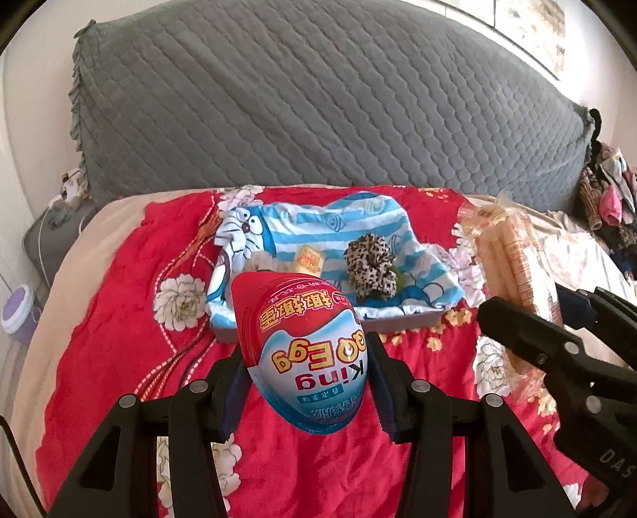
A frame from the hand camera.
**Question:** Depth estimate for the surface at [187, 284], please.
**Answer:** 35 centimetres, roughly.

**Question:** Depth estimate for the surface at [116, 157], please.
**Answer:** 49 centimetres, roughly.

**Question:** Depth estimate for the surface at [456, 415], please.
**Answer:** 6 centimetres, roughly.

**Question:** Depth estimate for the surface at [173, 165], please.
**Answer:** 55 centimetres, roughly.

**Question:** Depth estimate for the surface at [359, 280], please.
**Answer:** 32 centimetres, roughly.

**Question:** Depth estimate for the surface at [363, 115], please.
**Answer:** 57 centimetres, roughly.

